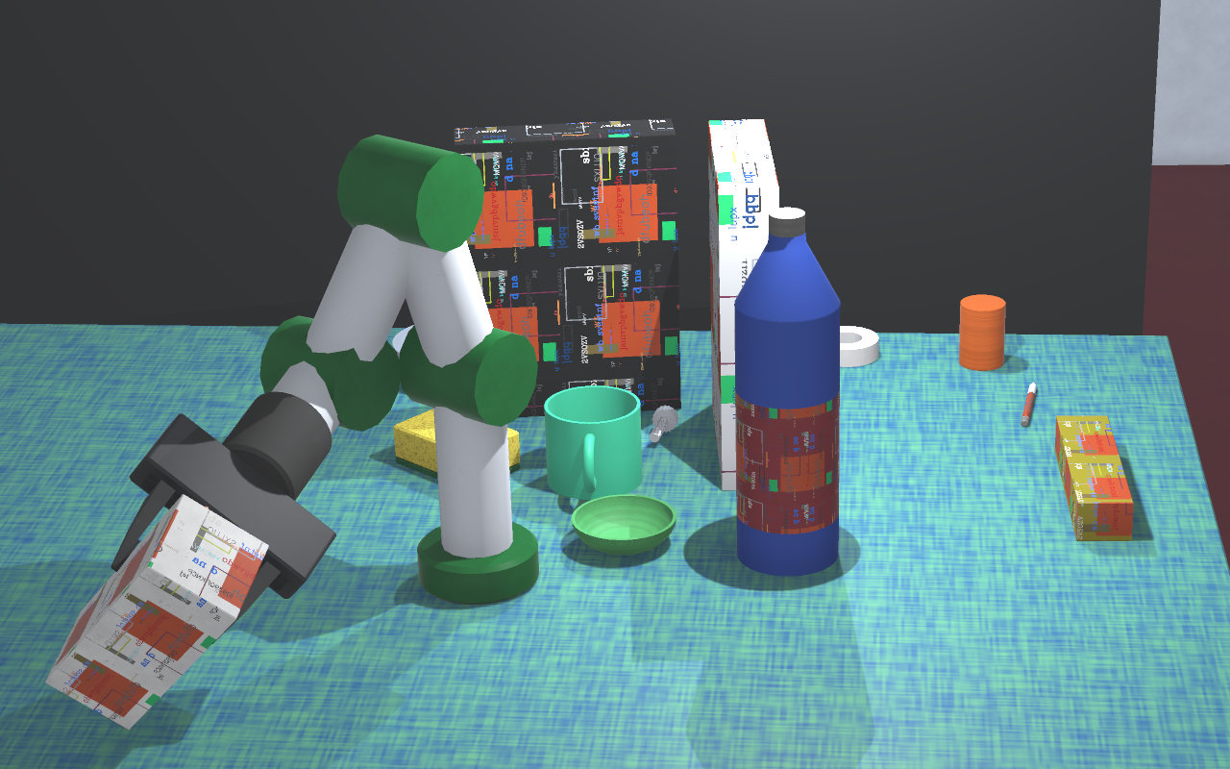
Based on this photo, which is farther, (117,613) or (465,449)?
(465,449)

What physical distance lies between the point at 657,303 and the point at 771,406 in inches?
14.72

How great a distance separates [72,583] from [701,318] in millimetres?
1063

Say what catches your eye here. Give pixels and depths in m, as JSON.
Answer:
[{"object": "bolt", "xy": [663, 422], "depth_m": 2.462}]

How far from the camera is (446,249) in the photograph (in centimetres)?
200.9

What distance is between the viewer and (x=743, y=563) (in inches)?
87.22

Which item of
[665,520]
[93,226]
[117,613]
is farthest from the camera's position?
[93,226]

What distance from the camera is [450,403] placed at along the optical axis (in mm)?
2102

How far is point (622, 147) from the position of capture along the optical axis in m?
2.422

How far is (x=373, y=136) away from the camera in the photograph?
2036mm

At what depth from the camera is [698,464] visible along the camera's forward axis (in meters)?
2.408

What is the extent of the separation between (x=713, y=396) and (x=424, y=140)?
685 mm

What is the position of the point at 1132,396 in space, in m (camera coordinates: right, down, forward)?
(0.508, 0.012, 2.528)

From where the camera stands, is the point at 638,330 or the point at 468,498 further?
the point at 638,330

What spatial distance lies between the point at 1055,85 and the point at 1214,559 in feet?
2.877

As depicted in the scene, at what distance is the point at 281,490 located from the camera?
2004 millimetres

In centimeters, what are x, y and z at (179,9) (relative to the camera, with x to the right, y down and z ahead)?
(-50.7, -43.6, 299.3)

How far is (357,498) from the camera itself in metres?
2.361
